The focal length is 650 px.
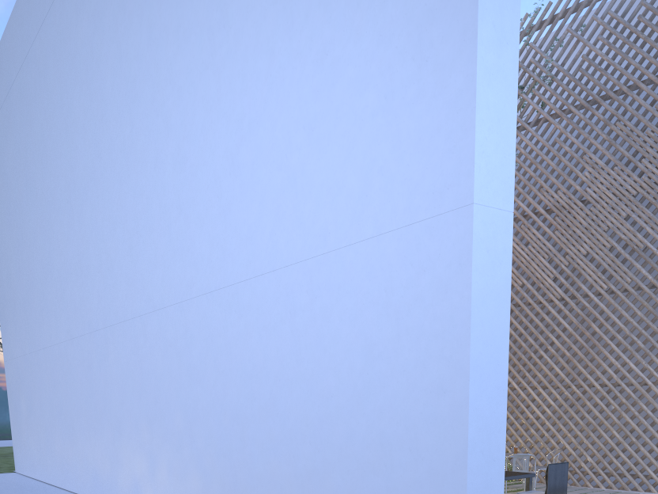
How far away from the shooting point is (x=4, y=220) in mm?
7879

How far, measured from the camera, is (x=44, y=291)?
6.51 meters

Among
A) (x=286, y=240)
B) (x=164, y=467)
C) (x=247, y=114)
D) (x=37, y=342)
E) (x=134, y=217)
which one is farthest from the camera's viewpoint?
(x=37, y=342)

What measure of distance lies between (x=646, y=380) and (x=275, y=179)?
3.88m

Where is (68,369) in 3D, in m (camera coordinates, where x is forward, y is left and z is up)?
(5.89, 2.34, -1.01)

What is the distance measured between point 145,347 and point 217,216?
1228 mm

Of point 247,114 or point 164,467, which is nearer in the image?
point 247,114

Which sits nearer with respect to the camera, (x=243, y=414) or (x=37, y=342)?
(x=243, y=414)

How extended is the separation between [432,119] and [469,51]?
20cm

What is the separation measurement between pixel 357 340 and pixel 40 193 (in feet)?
15.9

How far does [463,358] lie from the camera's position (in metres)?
2.17

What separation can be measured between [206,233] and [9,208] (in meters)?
4.76

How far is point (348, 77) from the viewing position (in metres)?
2.86

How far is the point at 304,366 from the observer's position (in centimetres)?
289

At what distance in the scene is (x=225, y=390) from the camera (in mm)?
3472

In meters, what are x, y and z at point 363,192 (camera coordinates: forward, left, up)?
(2.71, -0.13, 0.18)

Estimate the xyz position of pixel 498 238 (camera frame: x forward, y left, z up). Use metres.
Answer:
(2.30, -0.55, 0.02)

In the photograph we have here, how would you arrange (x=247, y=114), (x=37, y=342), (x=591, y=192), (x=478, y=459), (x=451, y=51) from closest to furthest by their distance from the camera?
(x=478, y=459)
(x=451, y=51)
(x=247, y=114)
(x=591, y=192)
(x=37, y=342)

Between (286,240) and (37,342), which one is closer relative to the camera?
(286,240)

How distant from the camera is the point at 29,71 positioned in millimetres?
6778

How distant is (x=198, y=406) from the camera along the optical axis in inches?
146

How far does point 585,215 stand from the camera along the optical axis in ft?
20.4

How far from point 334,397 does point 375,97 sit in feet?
3.51
